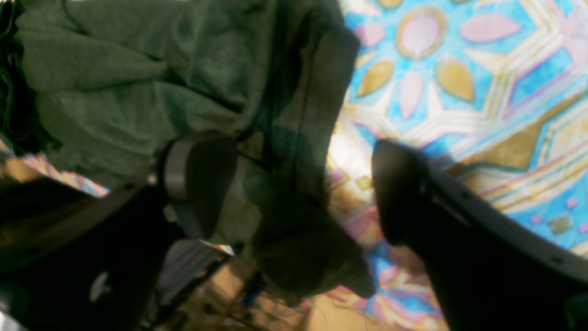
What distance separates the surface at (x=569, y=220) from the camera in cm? 8.9
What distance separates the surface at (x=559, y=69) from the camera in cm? 7.6
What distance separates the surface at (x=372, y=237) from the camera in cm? 12.5
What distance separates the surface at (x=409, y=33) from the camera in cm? 9.1
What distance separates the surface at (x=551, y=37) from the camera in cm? 7.5
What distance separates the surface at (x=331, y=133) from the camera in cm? 11.8
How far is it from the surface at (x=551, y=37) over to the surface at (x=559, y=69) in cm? 1.0
